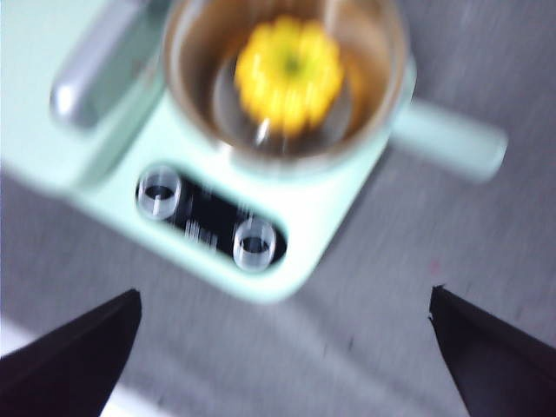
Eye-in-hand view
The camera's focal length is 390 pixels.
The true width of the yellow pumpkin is seven centimetres.
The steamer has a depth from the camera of twenty-five centimetres.
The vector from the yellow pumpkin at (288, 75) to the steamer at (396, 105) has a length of eight centimetres.
